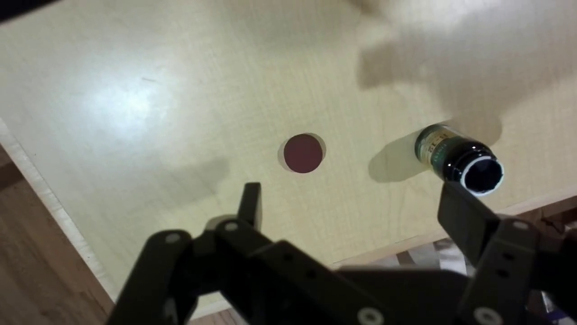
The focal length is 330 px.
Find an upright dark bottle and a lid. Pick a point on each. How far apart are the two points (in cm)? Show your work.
Upright dark bottle: at (444, 148), depth ≈ 30.1 cm
Lid: at (303, 153), depth ≈ 34.6 cm
Offset across the image ≈ 12.6 cm
Depth offset = 34.6 - 30.1 = 4.5 cm
Total distance = sqrt(offset across the image^2 + depth offset^2) = sqrt(12.6^2 + 4.5^2) = 13.4 cm
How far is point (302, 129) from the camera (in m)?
0.34
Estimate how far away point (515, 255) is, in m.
0.09
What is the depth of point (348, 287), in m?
0.08
